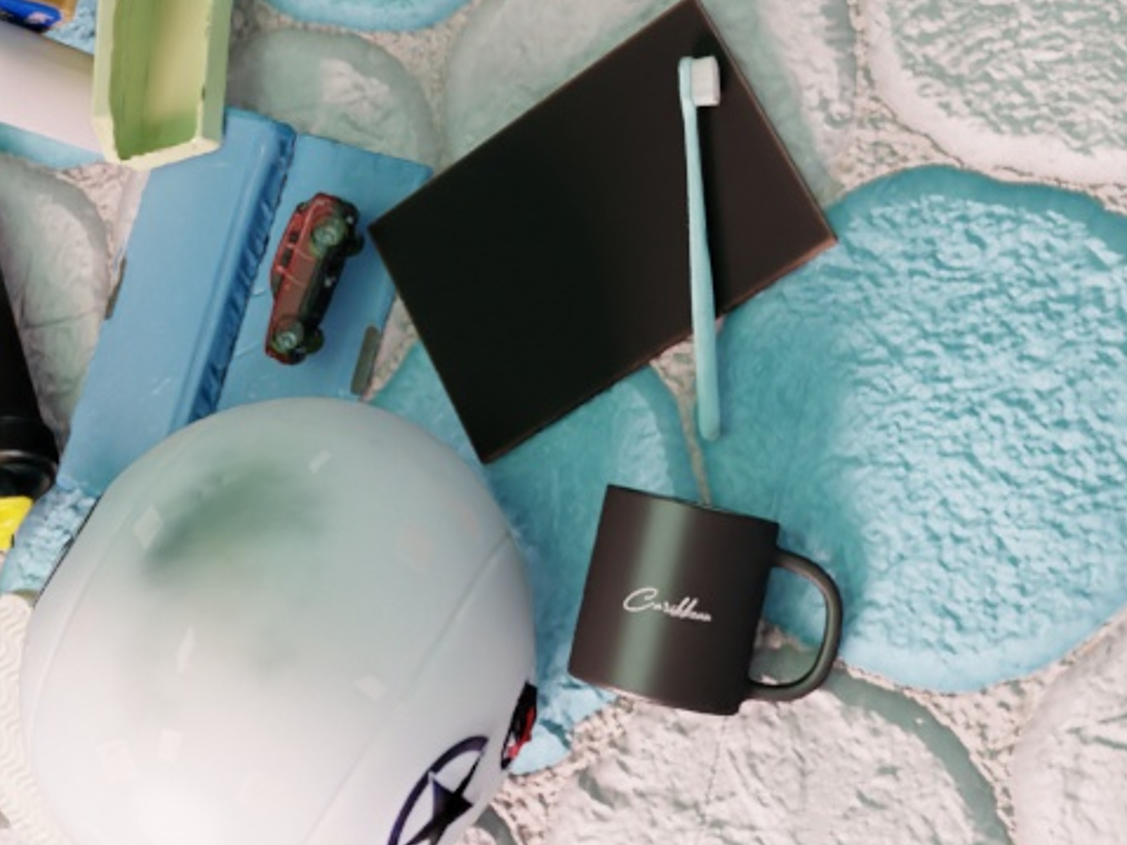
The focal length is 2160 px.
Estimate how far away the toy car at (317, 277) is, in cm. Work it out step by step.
Edge pixels: (339, 197), (274, 360)
Actual size parallel to the image plane ≈ 9.0 cm
Apparent size = √((339 - 274)² + (360 - 197)²) = 175 px
Distance = focal length × actual size / apparent size = 2160 × 9.0 / 175 = 111.1 cm
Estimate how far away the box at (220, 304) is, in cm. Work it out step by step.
Edge pixels: (230, 110), (116, 476)
Actual size parallel to the image plane ≈ 20.6 cm
Apparent size = √((230 - 116)² + (476 - 110)²) = 383 px
Distance = focal length × actual size / apparent size = 2160 × 20.6 / 383 = 116.2 cm
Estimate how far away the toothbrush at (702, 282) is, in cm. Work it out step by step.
Edge pixels: (697, 56), (702, 439)
Actual size parallel to the image plane ≈ 17.8 cm
Apparent size = √((702 - 697)² + (439 - 56)²) = 383 px
Distance = focal length × actual size / apparent size = 2160 × 17.8 / 383 = 100.4 cm
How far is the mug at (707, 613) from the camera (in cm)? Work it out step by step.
Edge pixels: (585, 583), (840, 641)
Actual size parallel to the image plane ≈ 11.6 cm
Apparent size = √((840 - 585)² + (641 - 583)²) = 262 px
Distance = focal length × actual size / apparent size = 2160 × 11.6 / 262 = 95.6 cm
